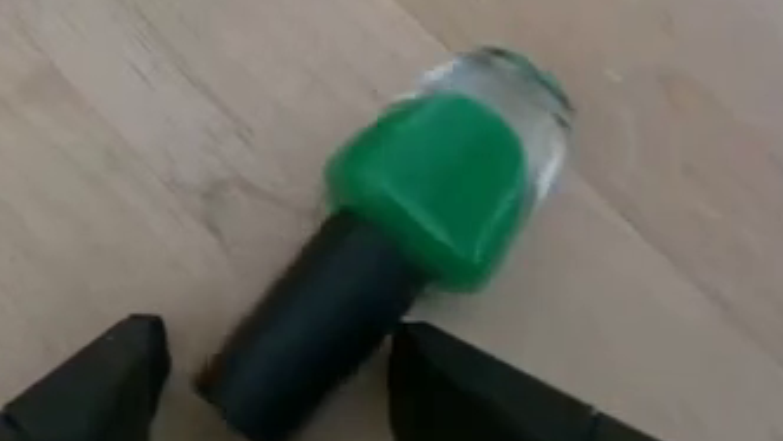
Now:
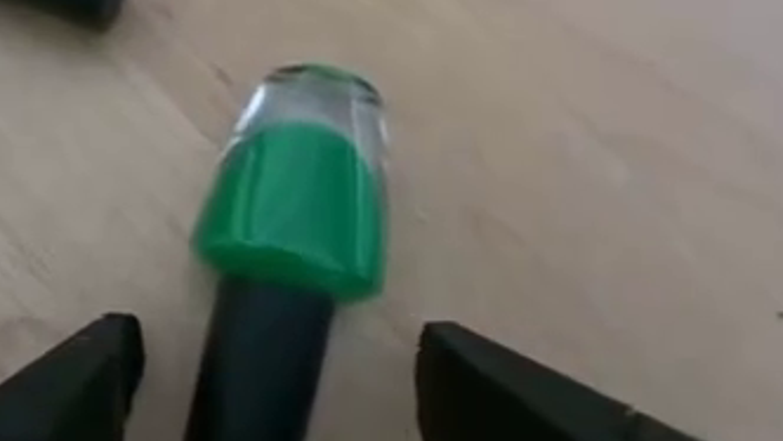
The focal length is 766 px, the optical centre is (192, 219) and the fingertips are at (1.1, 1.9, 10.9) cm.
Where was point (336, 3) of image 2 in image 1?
out of view
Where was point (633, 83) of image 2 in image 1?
out of view
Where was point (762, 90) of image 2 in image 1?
out of view
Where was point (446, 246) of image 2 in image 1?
[639, 105]
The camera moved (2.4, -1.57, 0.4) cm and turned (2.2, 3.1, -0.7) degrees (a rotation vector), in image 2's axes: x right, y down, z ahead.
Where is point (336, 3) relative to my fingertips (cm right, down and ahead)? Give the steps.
Same point in image 1: out of view, so can't triangulate
Depth by eye ≈ 12.5 cm
Right of the camera = (x - centre x) · depth / focal length = (336 - 192) · 12.5 / 766 = 2.3 cm
Down from the camera = (y - centre y) · depth / focal length = (3 - 219) · 12.5 / 766 = -3.5 cm
From the fingertips = (right, down, depth) - fingertips = (2.3, -3.5, 12.5) - (1.1, 1.9, 10.9) = (1.2, -5.4, 1.6) cm
Would the fingertips close on that exact spot? no
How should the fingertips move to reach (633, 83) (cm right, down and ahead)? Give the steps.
Same point in image 1: out of view, so can't triangulate
Depth by eye ≈ 12.6 cm
Right of the camera = (x - centre x) · depth / focal length = (633 - 192) · 12.6 / 766 = 7.3 cm
Down from the camera = (y - centre y) · depth / focal length = (83 - 219) · 12.6 / 766 = -2.2 cm
From the fingertips = (right, down, depth) - fingertips = (7.3, -2.2, 12.6) - (1.1, 1.9, 10.9) = (6.2, -4.1, 1.7) cm
Would the fingertips close on that exact spot? no
